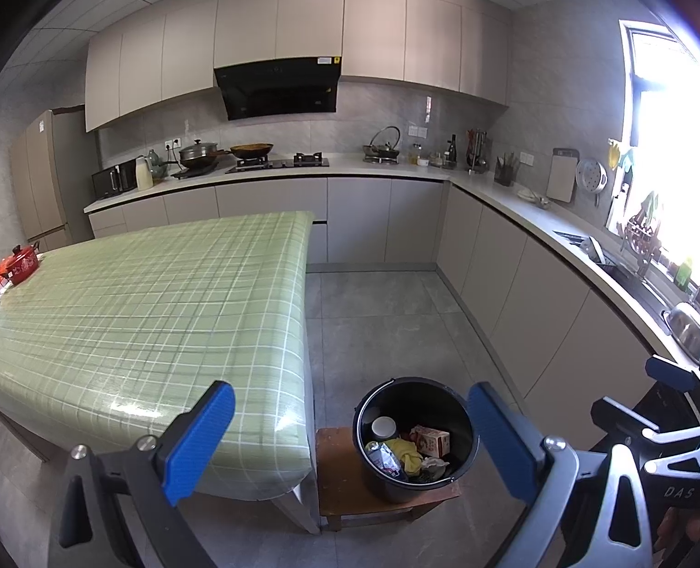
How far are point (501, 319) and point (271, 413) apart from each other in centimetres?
138.3

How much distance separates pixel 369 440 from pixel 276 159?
214.5 cm

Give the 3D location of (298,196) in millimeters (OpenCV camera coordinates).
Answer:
(-337, -583, 1766)

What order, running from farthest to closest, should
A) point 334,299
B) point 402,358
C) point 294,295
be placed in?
point 334,299 > point 402,358 > point 294,295

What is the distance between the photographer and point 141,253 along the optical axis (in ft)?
1.857

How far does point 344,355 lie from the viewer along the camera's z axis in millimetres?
1444

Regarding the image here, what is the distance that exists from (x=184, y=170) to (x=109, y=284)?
1.776 m

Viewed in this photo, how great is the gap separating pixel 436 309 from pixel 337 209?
0.949 m

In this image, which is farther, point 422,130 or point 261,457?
point 422,130

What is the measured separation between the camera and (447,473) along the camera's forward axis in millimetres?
436

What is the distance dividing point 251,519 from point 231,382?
2.873 ft

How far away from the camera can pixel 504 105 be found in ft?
5.421

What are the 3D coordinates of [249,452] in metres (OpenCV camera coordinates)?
(-0.098, 0.161, 0.222)

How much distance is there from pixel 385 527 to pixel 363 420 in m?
0.643

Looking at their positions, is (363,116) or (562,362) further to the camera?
(363,116)

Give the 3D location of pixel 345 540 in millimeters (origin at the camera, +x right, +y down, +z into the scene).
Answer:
(-14, 885, 667)

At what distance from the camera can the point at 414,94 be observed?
1878 mm

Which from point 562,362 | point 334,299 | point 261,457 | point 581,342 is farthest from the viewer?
point 334,299

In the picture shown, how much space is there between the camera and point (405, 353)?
4.818 feet

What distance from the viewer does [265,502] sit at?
2.521 feet

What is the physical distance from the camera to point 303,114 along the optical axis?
1.912 metres

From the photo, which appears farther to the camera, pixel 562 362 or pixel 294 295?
pixel 562 362

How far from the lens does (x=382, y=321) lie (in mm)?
1689
